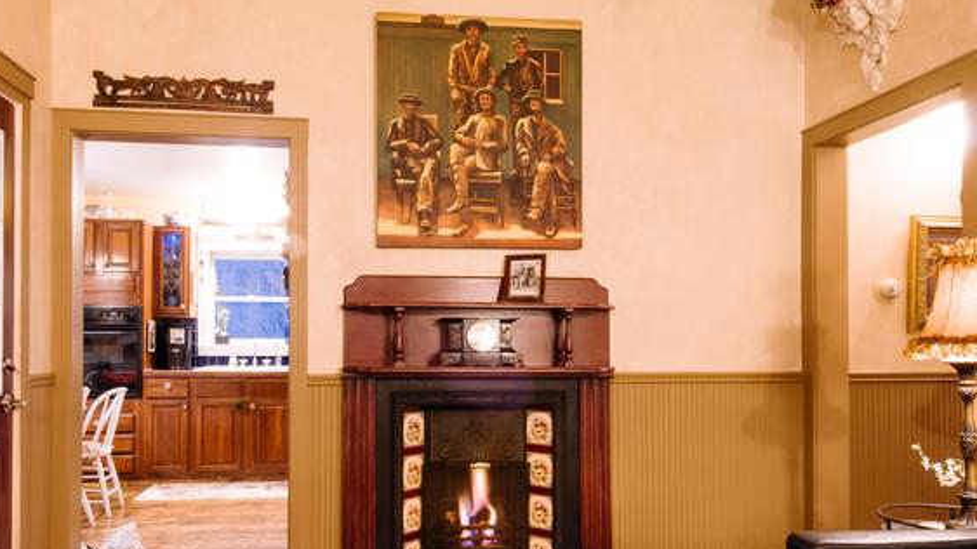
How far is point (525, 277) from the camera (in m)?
3.316
